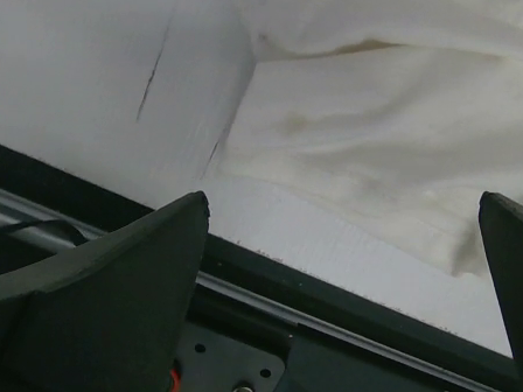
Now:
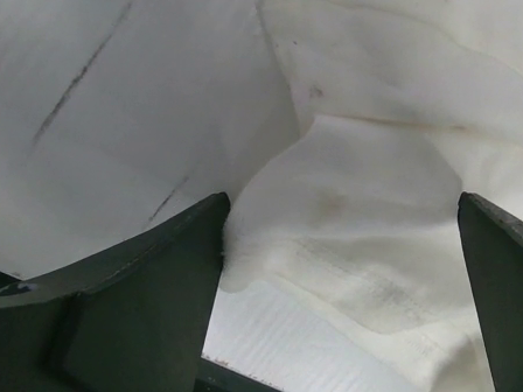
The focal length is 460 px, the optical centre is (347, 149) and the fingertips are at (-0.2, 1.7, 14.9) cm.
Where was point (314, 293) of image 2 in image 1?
[320, 196]
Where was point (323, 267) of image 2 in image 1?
[317, 173]
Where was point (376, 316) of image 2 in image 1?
[367, 205]
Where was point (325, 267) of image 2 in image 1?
[318, 173]
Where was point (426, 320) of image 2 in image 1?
[400, 199]
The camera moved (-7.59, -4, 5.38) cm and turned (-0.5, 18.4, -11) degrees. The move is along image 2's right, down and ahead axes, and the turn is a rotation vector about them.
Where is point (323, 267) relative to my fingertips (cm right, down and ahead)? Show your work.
Same point in image 1: (317, 173)
Lens distortion: small
Corrected for the turn = (317, 173) rotated by (0.5, -18.4, 11) degrees = (157, 149)
Disparity in x = 157 - 323 = -166 px
Pixels from centre = 157 - 347 = -190 px
Depth = (focal length * move right - pixels from centre * move ahead) / disparity = (460 * (-7.59) - (-190) * 5.38) / (-166) = (-3491.4 - (-1022.2)) / (-166) = -2469.2 / (-166) = 14.9 cm
Right of the camera = (x - centre x) * depth / focal length = (323 - 347) * 14.9 / 460 = -0.8 cm
Down from the camera = (y - centre y) * depth / focal length = (267 - 149) * 14.9 / 460 = 3.8 cm
Offset = (right, down, depth) - fingertips = (-0.8, 3.8, 14.9) - (-0.2, 1.7, 14.9) = (-0.6, 2.1, 0.0) cm
Between the fingers? maybe
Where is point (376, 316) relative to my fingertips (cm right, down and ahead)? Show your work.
Same point in image 1: (367, 205)
Lens distortion: small
Corrected for the turn = (367, 205) rotated by (0.5, -18.4, 11) degrees = (205, 191)
Disparity in x = 205 - 376 = -171 px
Pixels from centre = 205 - 347 = -142 px
Depth = (focal length * move right - pixels from centre * move ahead) / disparity = (460 * (-7.59) - (-142) * 5.38) / (-171) = (-3491.4 - (-763.96)) / (-171) = -2727.44 / (-171) = 15.9 cm
Right of the camera = (x - centre x) * depth / focal length = (376 - 347) * 15.9 / 460 = 1.0 cm
Down from the camera = (y - centre y) * depth / focal length = (316 - 149) * 15.9 / 460 = 5.8 cm
Offset = (right, down, depth) - fingertips = (1.0, 5.8, 15.9) - (-0.2, 1.7, 14.9) = (1.2, 4.1, 1.0) cm
Between the fingers? no
